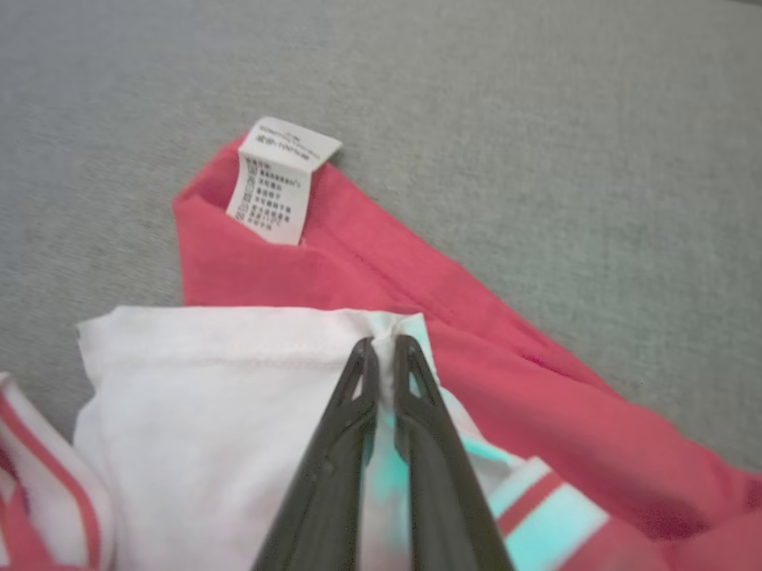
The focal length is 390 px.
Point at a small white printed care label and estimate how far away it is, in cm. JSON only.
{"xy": [280, 182], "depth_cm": 12.8}
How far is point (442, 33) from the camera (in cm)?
17.3
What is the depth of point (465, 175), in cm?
13.9
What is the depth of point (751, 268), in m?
0.119
